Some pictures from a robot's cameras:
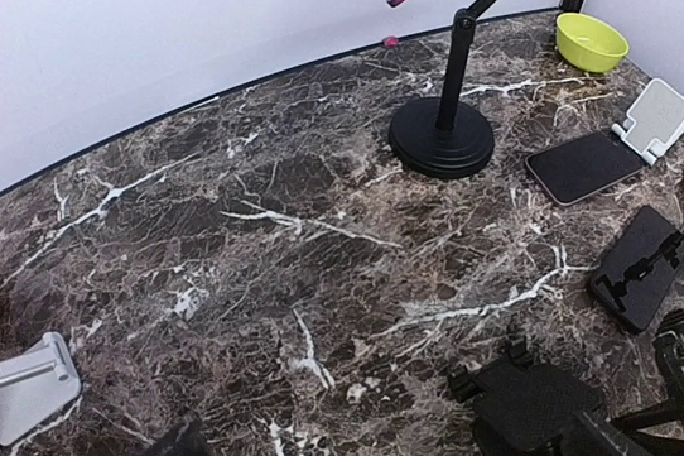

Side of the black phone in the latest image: right.
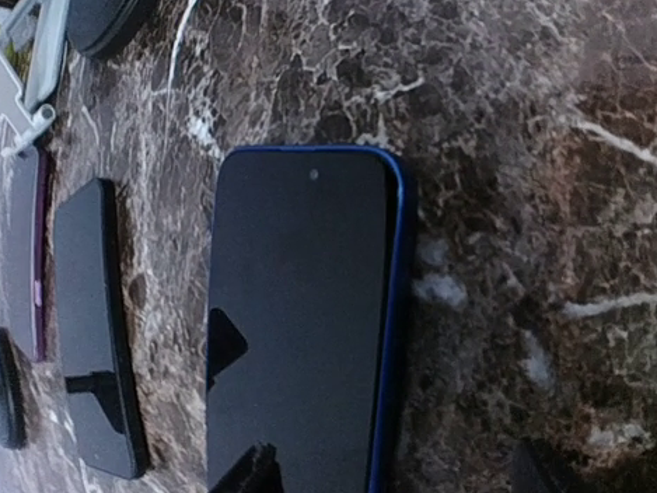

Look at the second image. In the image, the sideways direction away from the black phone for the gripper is right.
